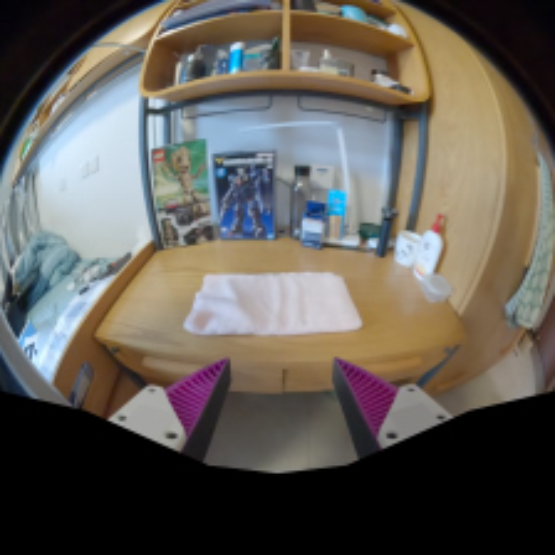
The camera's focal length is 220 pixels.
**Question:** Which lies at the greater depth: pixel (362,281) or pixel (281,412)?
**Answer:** My answer is pixel (281,412).

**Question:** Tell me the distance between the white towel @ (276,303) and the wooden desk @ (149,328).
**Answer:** About 288 mm.

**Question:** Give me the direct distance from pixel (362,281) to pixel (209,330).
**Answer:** Looks like 400 mm.

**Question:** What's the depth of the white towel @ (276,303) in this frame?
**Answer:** Somewhere near 464 mm.

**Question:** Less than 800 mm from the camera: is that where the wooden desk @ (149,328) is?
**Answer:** Yep.

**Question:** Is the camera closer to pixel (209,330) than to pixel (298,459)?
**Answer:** Yep.

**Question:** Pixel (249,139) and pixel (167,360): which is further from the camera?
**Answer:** Pixel (249,139) is more distant.

